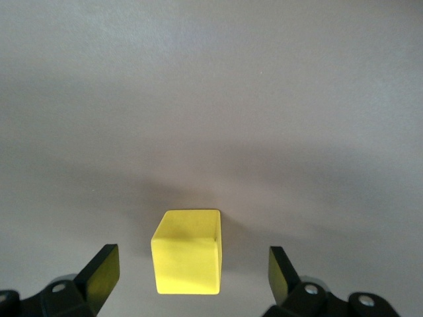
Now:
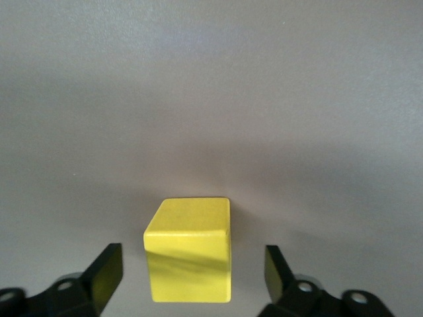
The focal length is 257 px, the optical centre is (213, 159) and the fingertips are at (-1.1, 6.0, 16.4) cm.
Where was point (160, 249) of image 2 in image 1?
[164, 253]
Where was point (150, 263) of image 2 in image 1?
[155, 263]
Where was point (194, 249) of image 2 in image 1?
[190, 253]
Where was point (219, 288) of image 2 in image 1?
[210, 283]
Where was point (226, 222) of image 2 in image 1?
[216, 231]
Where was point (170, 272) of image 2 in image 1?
[172, 270]
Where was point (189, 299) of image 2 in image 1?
[187, 291]
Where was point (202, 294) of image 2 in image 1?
[197, 288]
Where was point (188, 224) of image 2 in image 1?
[186, 232]
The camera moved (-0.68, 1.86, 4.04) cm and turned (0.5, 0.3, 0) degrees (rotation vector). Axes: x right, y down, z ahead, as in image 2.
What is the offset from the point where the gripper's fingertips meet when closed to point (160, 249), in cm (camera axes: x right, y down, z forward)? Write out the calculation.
Same point in image 1: (164, 253)
Lens distortion: small
Without the rotation = (164, 253) rotated by (-0.5, -0.3, 0) degrees = (162, 256)
Shift in y = 256 − 249 = 7 px, too small to triangulate
Depth ≈ 14.6 cm
Right of the camera = (x − centre x) × depth / focal length = (160 − 213) × 14.6 / 257 = -3.0 cm
Down from the camera = (y − centre y) × depth / focal length = (249 − 159) × 14.6 / 257 = 5.1 cm
Offset = (right, down, depth) − fingertips = (-3.0, 5.1, 14.6) − (-1.1, 6.0, 16.4) = (-1.9, -0.9, -1.8) cm
Would the fingertips close on that exact spot? maybe
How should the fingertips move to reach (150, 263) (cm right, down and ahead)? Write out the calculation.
Same point in image 1: (155, 263)
Lens distortion: small
Without the rotation = (155, 263) rotated by (-0.5, -0.3, 0) degrees = (153, 266)
Shift in x = 153 − 150 = 3 px, too small to triangulate
Depth ≈ 14.8 cm
Right of the camera = (x − centre x) × depth / focal length = (150 − 213) × 14.8 / 257 = -3.6 cm
Down from the camera = (y − centre y) × depth / focal length = (263 − 159) × 14.8 / 257 = 6.0 cm
Offset = (right, down, depth) − fingertips = (-3.6, 6.0, 14.8) − (-1.1, 6.0, 16.4) = (-2.5, 0.0, -1.6) cm
Would the fingertips close on that exact spot? maybe
